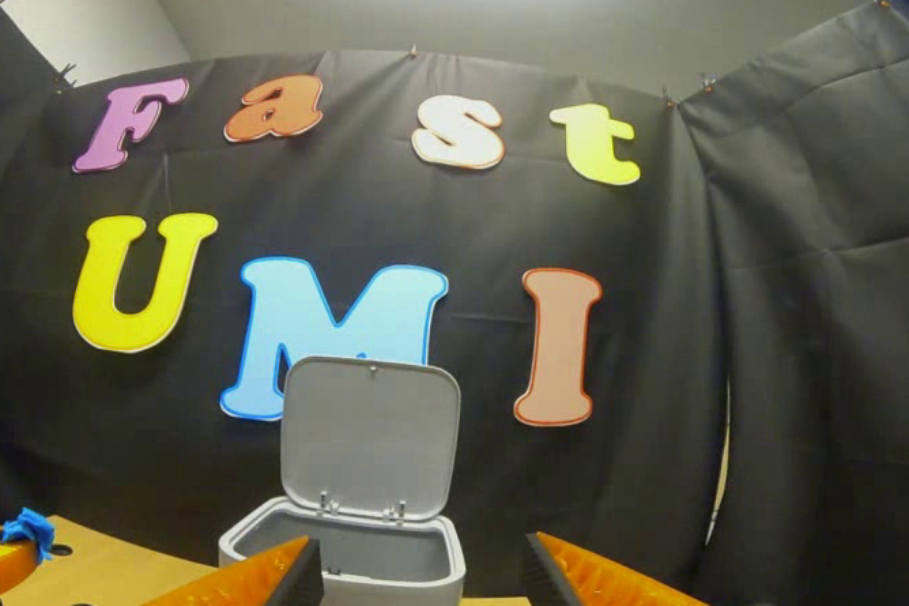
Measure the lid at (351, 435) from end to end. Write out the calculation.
Physical size: about 20.1 cm
Opposite edges: (280, 429), (455, 446)
Size in pixels = sqrt((455 - 280)^2 + (446 - 429)^2) = 176 px
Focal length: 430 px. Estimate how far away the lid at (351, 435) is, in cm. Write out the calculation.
Distance from the camera = focal length * physical size / size in pixels = 430 * 20.1 / 176 = 49.1 cm
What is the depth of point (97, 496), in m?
0.67
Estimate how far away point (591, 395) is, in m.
0.75
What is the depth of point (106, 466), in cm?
66.3
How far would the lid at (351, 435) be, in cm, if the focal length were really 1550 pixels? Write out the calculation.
Distance from the camera = focal length * physical size / size in pixels = 1550 * 20.1 / 176 = 177.0 cm
